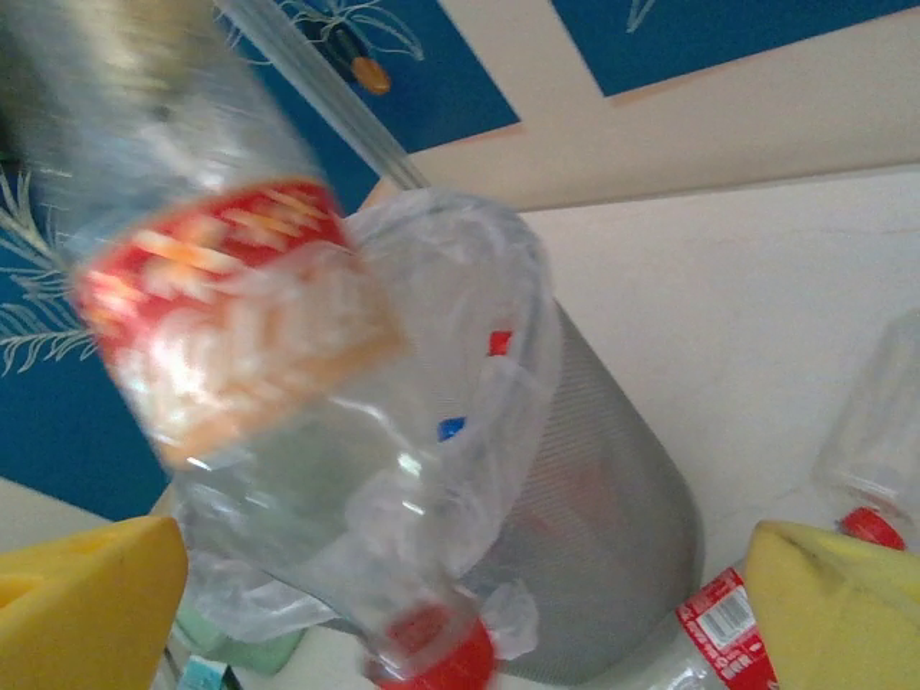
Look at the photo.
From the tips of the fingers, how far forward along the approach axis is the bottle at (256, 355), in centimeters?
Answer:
2.9
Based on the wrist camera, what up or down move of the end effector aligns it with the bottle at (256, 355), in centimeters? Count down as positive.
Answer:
-2.0
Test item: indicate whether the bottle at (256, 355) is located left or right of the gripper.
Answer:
left
